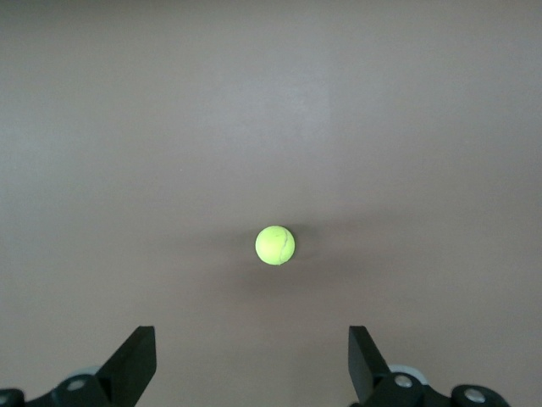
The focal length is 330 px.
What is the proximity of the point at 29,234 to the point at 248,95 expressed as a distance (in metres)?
0.49

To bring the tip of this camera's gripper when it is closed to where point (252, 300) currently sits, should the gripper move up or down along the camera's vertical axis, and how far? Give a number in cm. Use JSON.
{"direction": "down", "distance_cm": 11.1}

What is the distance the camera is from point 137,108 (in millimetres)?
567

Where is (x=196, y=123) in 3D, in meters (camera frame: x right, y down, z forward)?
(-0.132, -0.144, 0.565)

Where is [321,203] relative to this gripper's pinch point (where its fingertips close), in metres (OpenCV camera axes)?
(0.094, -0.069, 0.411)

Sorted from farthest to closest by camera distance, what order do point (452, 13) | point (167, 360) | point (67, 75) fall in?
point (167, 360)
point (67, 75)
point (452, 13)

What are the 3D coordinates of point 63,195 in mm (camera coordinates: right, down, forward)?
(-386, -22, 597)

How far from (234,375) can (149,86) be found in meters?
0.56

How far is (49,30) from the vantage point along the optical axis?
0.55 m

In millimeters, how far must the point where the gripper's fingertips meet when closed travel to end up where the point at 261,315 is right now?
469

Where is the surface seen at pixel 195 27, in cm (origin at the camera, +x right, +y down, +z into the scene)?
(-13.0, -29.8, 54.1)

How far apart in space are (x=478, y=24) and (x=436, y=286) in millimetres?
439

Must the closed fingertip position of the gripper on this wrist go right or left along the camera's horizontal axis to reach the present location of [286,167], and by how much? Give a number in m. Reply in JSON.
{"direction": "right", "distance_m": 0.033}

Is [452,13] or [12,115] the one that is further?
[12,115]

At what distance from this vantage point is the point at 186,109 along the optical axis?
563mm

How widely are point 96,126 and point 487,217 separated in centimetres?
70.1

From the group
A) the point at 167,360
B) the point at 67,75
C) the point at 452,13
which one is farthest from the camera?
the point at 167,360

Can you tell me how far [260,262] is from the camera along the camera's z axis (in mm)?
597

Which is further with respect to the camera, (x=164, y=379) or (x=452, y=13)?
(x=164, y=379)

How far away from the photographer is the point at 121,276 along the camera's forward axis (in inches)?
24.23

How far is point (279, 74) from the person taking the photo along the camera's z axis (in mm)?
546

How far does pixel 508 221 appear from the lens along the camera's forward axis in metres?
0.56

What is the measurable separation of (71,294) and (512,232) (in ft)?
2.68

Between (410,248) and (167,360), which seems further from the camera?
(167,360)

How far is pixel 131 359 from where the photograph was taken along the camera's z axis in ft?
0.41

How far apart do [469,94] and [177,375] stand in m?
0.73

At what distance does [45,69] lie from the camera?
0.56 m
